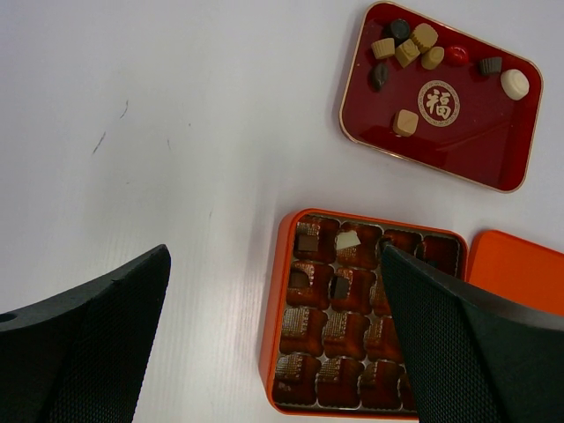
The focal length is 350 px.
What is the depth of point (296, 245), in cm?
33.0
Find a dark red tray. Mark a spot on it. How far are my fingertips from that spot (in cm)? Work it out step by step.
Where the fingertips would meet: at (275, 255), depth ≈ 14.9 cm
Dark red tray: at (467, 150), depth ≈ 40.8 cm
Ahead = object depth - fingertip depth = 40.8 - 14.9 = 25.9 cm
Right of the fingertips ≈ 22.3 cm
Down from the fingertips ≈ -9.3 cm
Straight-line distance = sqrt(ahead^2 + right^2 + down^2) = sqrt(25.9^2 + 22.3^2 + (-9.3)^2) = 35.4 cm
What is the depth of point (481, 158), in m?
0.411
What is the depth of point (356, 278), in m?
0.359
